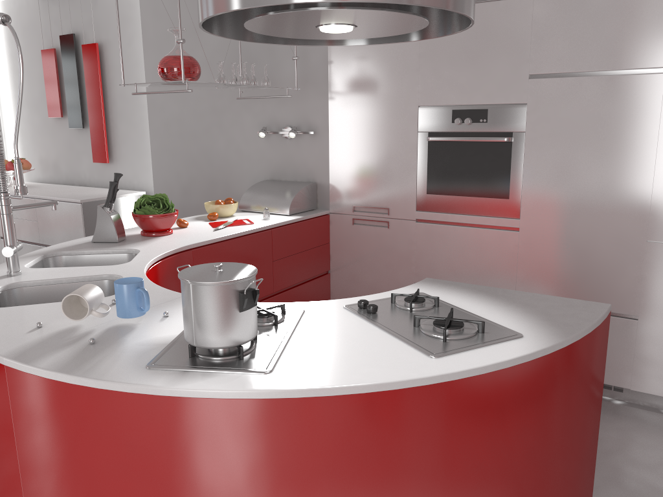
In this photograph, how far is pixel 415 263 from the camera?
3427mm

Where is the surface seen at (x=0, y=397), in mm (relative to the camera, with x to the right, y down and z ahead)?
(-833, 374, 1447)

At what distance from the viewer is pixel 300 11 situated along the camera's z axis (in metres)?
1.18

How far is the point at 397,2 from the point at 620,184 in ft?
6.90

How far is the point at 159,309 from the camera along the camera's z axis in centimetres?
175

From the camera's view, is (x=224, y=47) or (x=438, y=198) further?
(x=224, y=47)

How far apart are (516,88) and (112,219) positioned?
2105 millimetres

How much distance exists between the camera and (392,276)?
353 centimetres

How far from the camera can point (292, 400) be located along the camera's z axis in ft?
4.01

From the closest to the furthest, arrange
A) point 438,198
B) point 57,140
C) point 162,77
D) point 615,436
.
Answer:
point 615,436 < point 162,77 < point 438,198 < point 57,140

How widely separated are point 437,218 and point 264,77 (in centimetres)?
132

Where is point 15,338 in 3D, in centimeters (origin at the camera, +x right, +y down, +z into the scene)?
(-84, 24, 153)

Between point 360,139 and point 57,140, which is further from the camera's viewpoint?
point 57,140

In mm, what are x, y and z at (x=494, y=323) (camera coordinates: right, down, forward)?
(450, 207, 1586)

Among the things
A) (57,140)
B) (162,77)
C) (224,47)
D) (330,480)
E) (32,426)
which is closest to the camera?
(330,480)

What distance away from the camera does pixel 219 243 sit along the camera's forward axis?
9.36 ft

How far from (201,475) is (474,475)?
0.64 meters

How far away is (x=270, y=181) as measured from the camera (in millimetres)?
3808

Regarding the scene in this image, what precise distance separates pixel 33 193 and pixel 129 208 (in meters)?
0.81

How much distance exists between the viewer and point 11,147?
19.3 ft

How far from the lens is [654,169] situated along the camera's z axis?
267 cm

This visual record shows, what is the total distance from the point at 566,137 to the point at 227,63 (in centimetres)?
227

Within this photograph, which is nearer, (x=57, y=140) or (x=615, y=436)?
(x=615, y=436)
